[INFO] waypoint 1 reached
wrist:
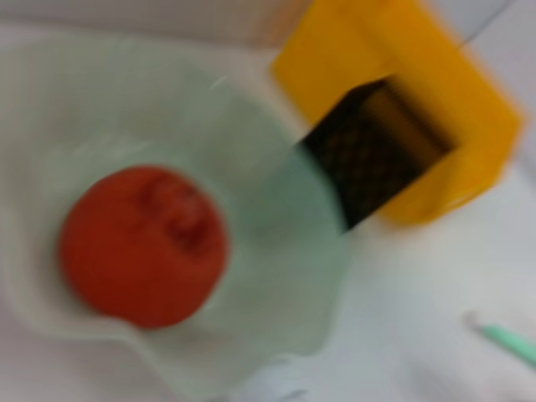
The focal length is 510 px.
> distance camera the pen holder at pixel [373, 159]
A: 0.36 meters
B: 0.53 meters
A: 0.36 meters
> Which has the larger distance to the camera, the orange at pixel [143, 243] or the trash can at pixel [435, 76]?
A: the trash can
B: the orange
A: the trash can
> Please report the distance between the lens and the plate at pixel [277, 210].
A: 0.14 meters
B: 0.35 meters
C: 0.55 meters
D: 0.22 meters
B: 0.35 meters
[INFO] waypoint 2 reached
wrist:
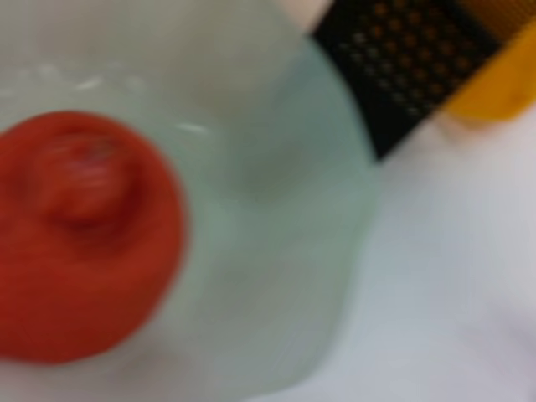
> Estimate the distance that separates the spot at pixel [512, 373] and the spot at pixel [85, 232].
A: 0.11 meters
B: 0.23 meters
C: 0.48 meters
B: 0.23 meters
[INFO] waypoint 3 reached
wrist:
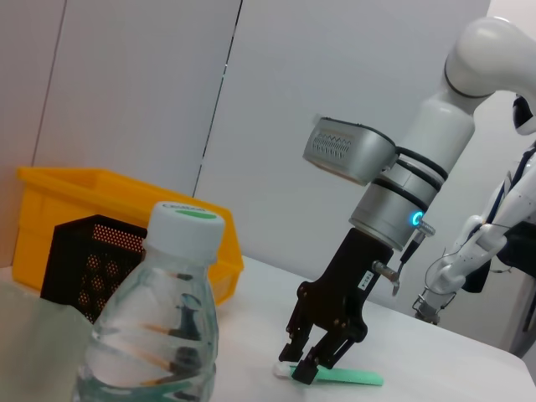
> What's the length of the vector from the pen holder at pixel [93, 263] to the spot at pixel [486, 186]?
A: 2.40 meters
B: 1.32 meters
A: 2.40 meters
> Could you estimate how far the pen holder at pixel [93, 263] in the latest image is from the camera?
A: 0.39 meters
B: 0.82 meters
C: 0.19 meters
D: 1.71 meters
A: 0.39 meters
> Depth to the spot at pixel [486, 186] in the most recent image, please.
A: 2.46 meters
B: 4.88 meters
A: 2.46 meters
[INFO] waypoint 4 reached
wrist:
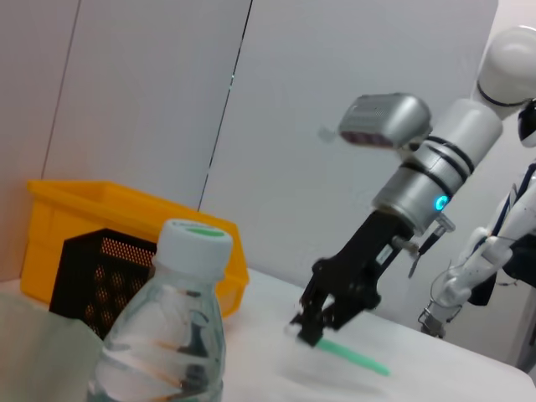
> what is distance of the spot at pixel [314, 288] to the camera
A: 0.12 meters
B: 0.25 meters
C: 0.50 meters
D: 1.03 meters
C: 0.50 meters
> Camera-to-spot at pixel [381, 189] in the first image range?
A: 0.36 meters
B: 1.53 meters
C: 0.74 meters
A: 0.36 meters
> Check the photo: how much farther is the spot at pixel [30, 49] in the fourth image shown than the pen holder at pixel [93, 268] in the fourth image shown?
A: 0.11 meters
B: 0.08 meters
A: 0.11 meters
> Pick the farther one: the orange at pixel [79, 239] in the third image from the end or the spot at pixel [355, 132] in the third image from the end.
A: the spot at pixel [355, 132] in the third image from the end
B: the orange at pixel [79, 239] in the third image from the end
A: the spot at pixel [355, 132] in the third image from the end
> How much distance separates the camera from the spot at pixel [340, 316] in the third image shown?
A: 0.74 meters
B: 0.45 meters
B: 0.45 meters
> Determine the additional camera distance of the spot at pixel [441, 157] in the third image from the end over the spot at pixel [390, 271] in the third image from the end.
0.06 meters.
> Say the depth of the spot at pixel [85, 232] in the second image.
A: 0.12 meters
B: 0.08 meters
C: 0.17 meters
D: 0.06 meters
C: 0.17 meters
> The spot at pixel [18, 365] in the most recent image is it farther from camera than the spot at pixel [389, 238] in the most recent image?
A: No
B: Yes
A: No
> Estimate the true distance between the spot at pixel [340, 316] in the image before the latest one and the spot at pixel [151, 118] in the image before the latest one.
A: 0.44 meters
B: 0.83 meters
A: 0.44 meters
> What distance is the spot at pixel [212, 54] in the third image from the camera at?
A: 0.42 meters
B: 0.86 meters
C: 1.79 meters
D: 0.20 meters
B: 0.86 meters
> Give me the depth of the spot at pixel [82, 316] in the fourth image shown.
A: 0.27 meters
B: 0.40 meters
B: 0.40 meters
